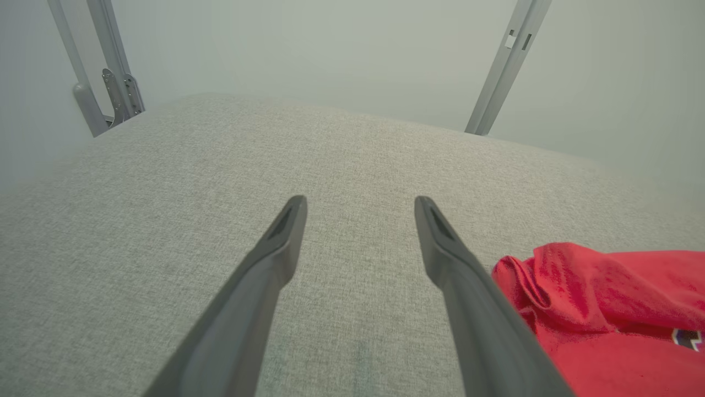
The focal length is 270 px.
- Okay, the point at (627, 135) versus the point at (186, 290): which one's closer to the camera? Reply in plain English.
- The point at (186, 290) is the nearer one.
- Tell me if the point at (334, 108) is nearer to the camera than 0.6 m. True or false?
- true
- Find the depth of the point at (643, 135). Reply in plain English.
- It's roughly 0.702 m from the lens.
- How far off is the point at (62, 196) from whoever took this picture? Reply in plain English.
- About 0.208 m.
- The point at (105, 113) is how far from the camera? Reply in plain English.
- It's roughly 0.717 m from the lens.
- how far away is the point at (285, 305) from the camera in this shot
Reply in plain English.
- Somewhere near 0.165 m.
